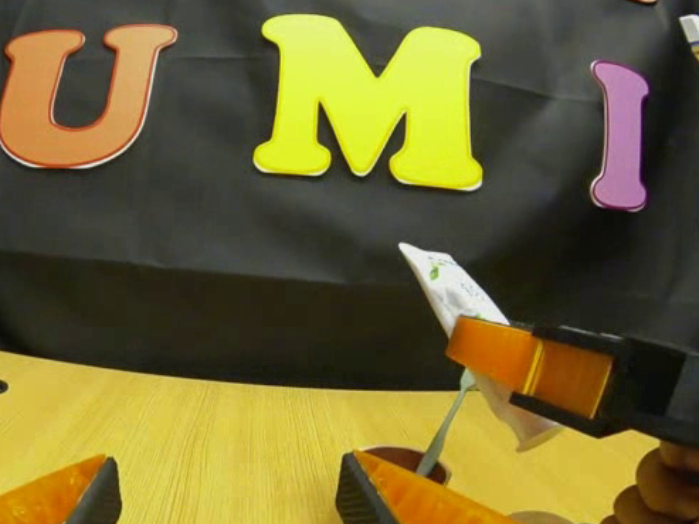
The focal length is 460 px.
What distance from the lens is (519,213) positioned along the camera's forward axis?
2.136ft

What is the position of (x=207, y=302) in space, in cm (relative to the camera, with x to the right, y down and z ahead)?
(-18.9, 6.2, 58.4)

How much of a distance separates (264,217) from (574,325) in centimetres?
54.6

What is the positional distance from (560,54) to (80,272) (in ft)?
2.86

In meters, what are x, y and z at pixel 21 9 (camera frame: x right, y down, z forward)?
(-0.503, -0.507, 0.499)

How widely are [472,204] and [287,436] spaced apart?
0.44m

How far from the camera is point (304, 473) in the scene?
367 mm

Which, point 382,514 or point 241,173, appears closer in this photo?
point 382,514

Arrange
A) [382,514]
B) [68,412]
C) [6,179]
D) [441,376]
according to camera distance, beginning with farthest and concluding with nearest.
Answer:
[441,376], [6,179], [68,412], [382,514]

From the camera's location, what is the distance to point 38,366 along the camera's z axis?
0.50 metres

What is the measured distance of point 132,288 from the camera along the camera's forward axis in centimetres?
55.8

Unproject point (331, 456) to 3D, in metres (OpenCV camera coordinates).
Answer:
(-0.009, 0.218, 0.413)

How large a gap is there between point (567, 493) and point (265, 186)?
56.8 cm

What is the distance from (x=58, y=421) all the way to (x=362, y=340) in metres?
0.42

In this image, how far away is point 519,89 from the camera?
64.8 cm

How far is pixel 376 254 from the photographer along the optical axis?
62.1 centimetres

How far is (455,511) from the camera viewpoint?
0.11 m

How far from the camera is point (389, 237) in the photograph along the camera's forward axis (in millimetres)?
624

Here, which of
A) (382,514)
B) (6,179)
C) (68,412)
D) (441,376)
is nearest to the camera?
(382,514)

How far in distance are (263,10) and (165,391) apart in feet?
2.11

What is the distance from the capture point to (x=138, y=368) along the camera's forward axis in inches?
22.85

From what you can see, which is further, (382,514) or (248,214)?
(248,214)

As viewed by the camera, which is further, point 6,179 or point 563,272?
point 563,272
